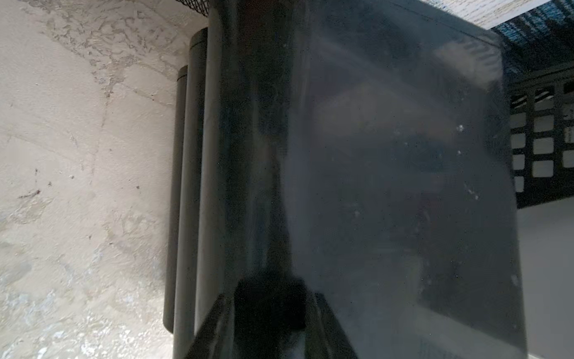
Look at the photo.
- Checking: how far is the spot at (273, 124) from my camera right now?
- around 10.1 centimetres
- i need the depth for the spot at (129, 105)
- around 22.2 centimetres
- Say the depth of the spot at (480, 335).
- around 15.3 centimetres
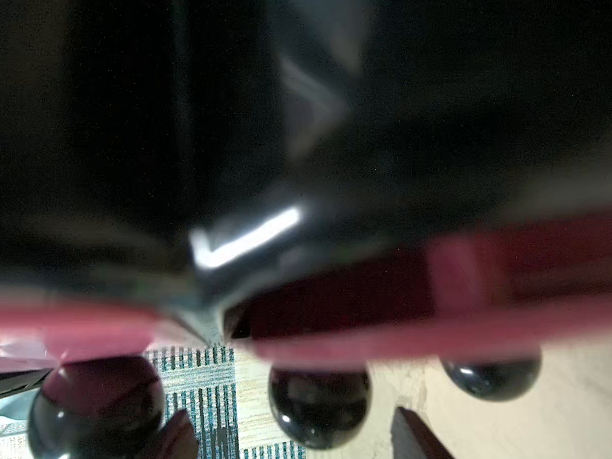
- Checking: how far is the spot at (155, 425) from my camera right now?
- around 7.7 centimetres
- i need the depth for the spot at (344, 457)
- around 35.9 centimetres
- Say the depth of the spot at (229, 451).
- around 57.2 centimetres
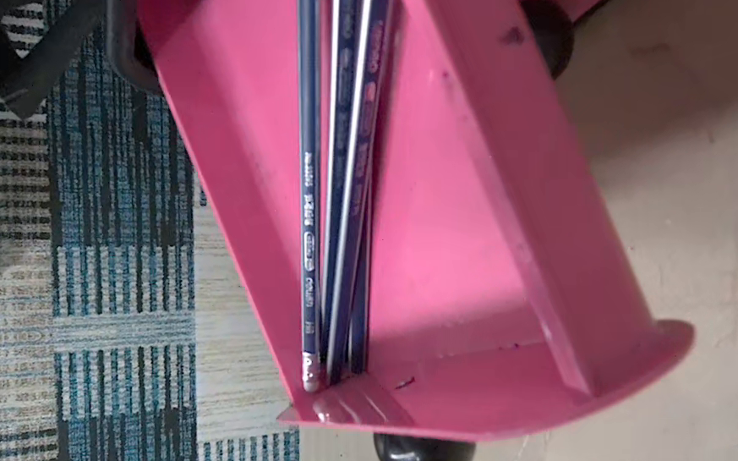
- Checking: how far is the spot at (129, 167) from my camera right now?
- around 61.9 centimetres
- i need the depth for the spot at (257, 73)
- around 23.1 centimetres
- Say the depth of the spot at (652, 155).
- around 22.0 centimetres
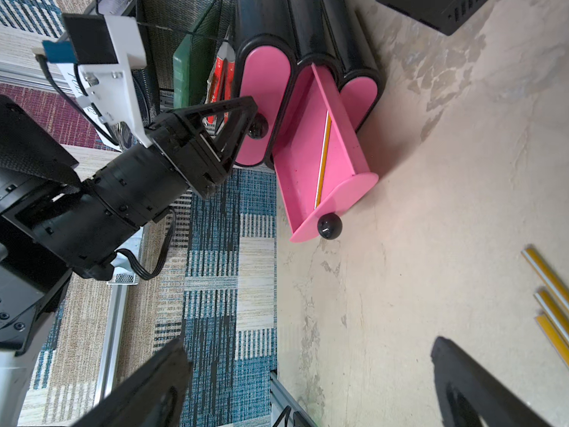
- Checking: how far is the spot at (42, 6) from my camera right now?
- around 55.6 centimetres
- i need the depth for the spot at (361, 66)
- around 30.8 centimetres
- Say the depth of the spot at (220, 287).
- around 77.6 centimetres
